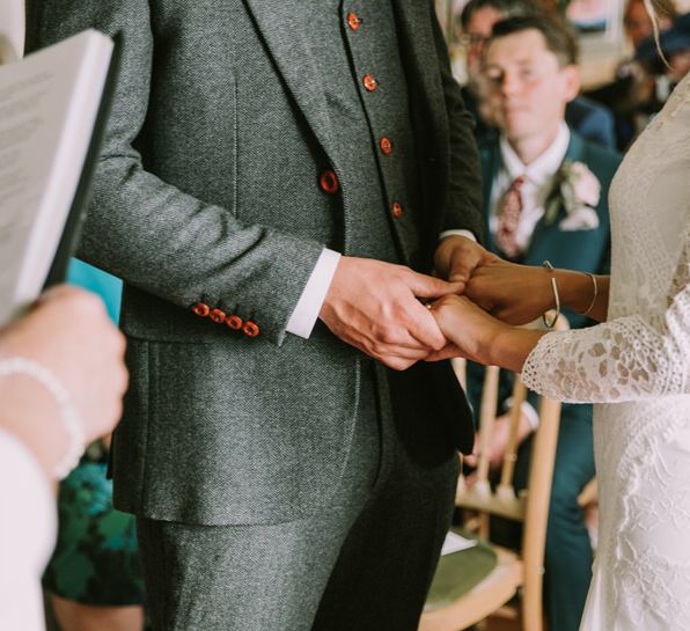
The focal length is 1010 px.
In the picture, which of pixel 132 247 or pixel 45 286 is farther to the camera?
pixel 132 247

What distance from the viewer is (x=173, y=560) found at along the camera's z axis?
53.4 inches

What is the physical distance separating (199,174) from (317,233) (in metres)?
0.18

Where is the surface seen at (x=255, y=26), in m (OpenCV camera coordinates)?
(-0.11, -0.37, 1.29)

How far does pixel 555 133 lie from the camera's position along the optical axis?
335 centimetres

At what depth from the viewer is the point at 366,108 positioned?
1.40 meters

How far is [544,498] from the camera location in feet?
7.34

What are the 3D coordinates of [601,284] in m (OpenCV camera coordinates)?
(0.39, -0.05, 1.55)

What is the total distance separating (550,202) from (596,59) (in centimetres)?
241

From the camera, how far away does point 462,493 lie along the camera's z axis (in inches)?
99.1

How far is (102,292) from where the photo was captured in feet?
7.77

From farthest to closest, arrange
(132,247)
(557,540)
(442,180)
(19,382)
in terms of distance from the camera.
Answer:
1. (557,540)
2. (442,180)
3. (132,247)
4. (19,382)

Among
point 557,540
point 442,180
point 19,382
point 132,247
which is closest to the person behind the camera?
point 19,382

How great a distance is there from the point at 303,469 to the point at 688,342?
1.74ft

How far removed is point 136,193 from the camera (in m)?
1.23

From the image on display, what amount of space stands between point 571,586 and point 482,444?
58 cm

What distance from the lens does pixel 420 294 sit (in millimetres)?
1360

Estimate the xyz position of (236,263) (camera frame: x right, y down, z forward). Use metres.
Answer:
(-0.13, -0.06, 1.25)

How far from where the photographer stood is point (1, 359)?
27.1 inches

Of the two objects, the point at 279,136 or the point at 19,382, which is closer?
the point at 19,382

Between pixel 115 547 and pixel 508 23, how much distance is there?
2086 mm

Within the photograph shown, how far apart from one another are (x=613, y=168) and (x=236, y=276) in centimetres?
231
